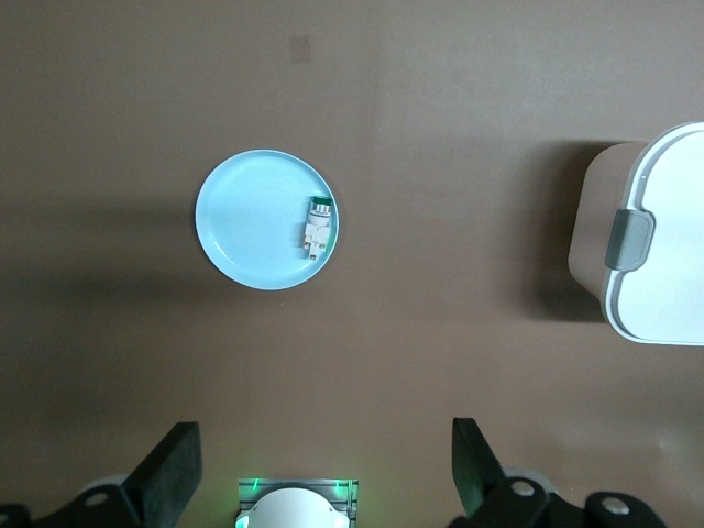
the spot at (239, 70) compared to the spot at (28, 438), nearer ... the spot at (239, 70)
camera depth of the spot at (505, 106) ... 21.3 inches
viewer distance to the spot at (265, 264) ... 23.0 inches
